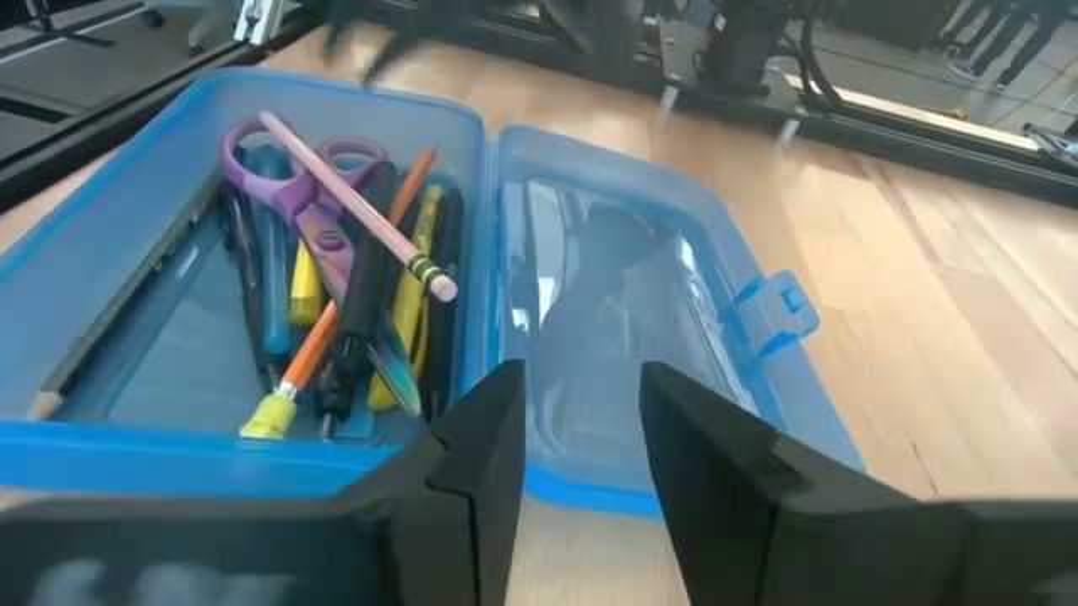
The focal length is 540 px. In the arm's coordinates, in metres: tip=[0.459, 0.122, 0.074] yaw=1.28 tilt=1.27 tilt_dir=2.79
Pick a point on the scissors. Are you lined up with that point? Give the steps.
Scissors: pixel (297, 196)
Where the gripper would land, going straight down: (523, 580)
Offset right in the picture ~ -0.106 m
Offset up in the picture ~ 0.129 m
Picture right, in the arm's axes = (cos(yaw), sin(yaw)) = (cos(1.28), sin(1.28)) = (0.287, 0.958)
Picture up, in the arm's axes = (-sin(yaw), cos(yaw)) = (-0.958, 0.287)
Move = offset right * picture right + offset up * picture up = -0.106 * (0.287, 0.958) + 0.129 * (-0.958, 0.287) = (-0.154, -0.065) m
Goal = tip + move = (0.459, 0.122) + (-0.154, -0.065) = (0.305, 0.057) m
Length of the move = sqrt((-0.154)**2 + (-0.065)**2) = 0.167 m
Lined up (within 0.02 m)? 0.167 >= 0.02, so no
